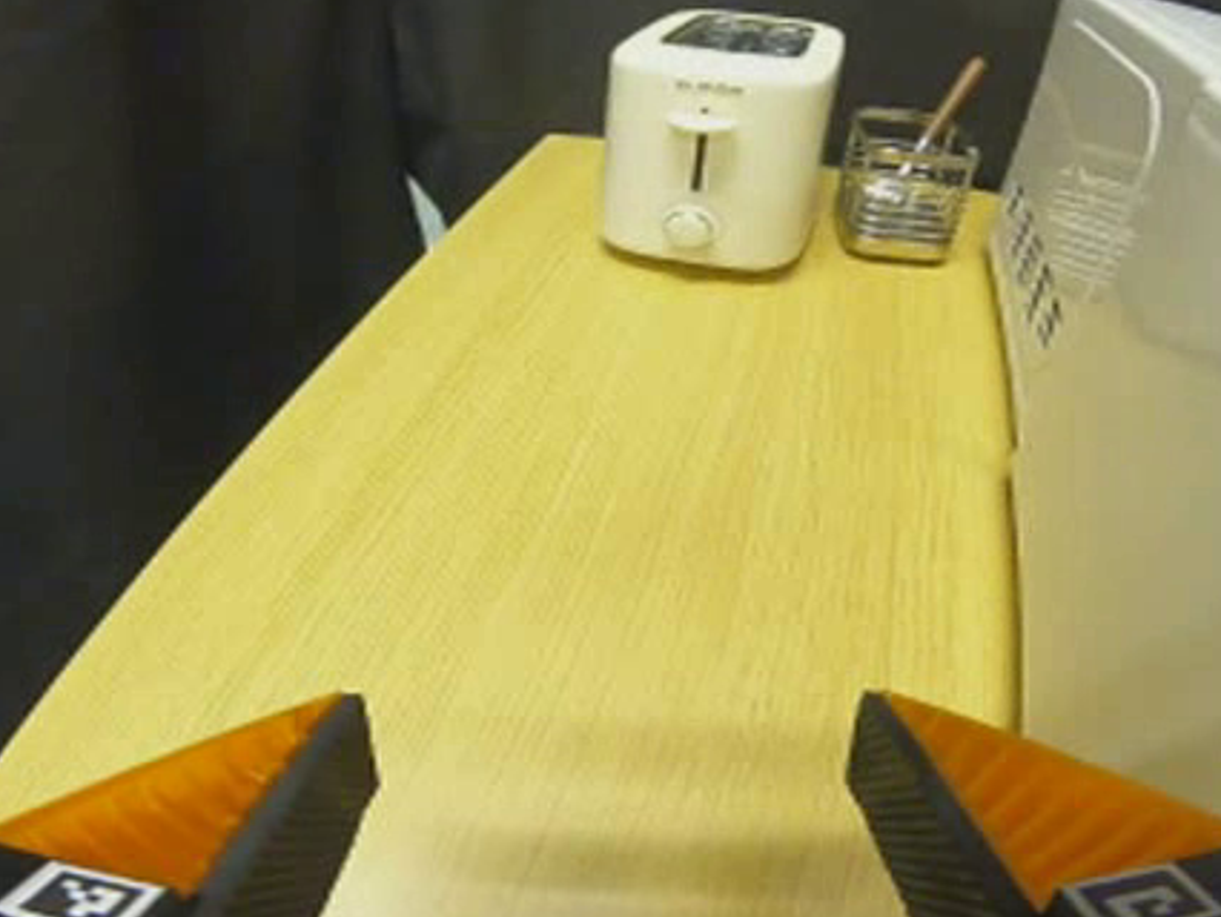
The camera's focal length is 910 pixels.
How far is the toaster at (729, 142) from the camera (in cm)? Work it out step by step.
Actual size: about 12.1 cm
Edges: (604, 129), (823, 153)
Size in pixels = sqrt((823 - 604)^2 + (153 - 129)^2) = 220 px
Distance = focal length * actual size / size in pixels = 910 * 12.1 / 220 = 50.0 cm
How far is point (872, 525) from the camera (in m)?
0.37
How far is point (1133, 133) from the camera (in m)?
0.31
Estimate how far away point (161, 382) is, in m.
0.55
